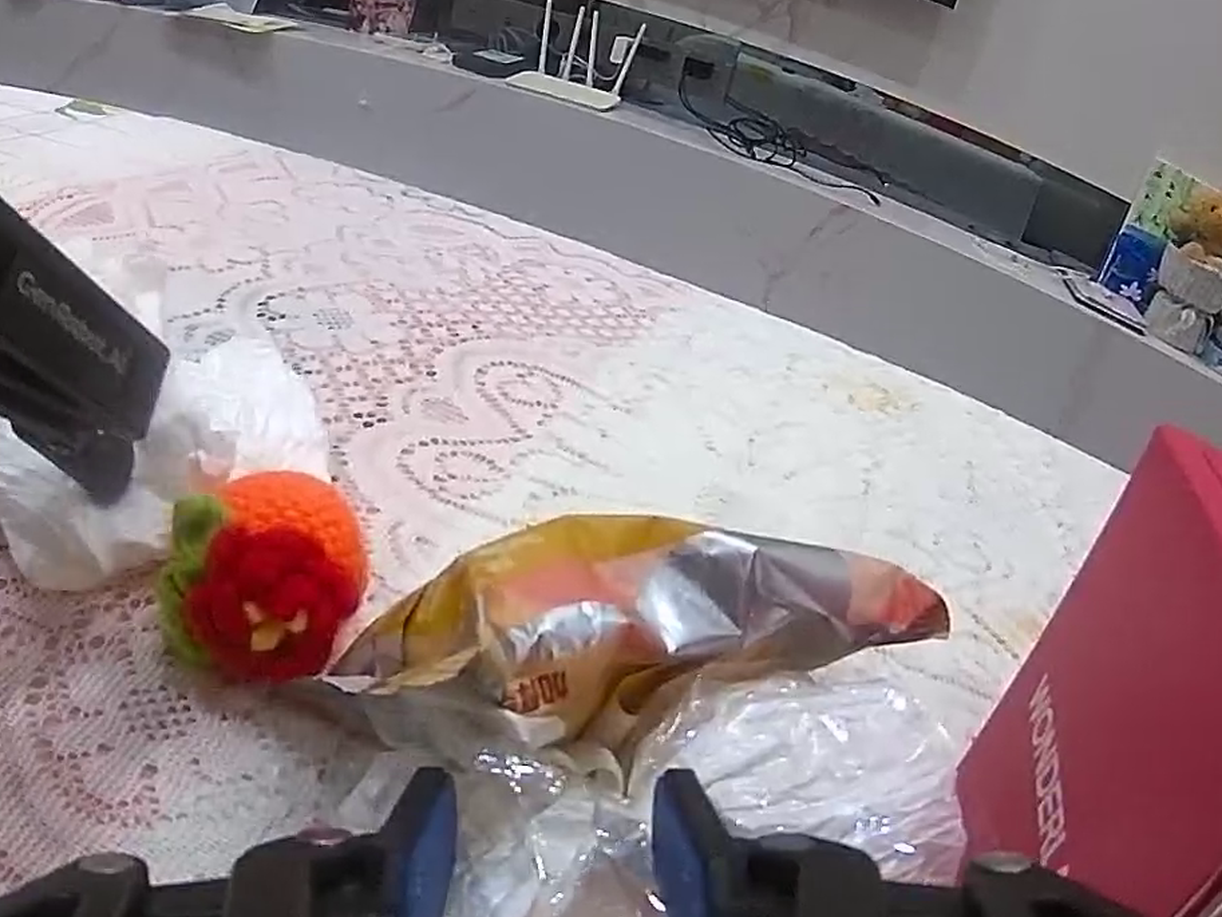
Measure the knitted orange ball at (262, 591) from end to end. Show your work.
Actual span ≈ 4.7 cm
Opposite edges: (248, 683), (281, 471)
Span in pixels = √((281 − 248)² + (683 − 471)²) = 215 px
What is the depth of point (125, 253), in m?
0.382
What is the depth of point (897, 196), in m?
1.631
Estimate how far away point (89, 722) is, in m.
0.192
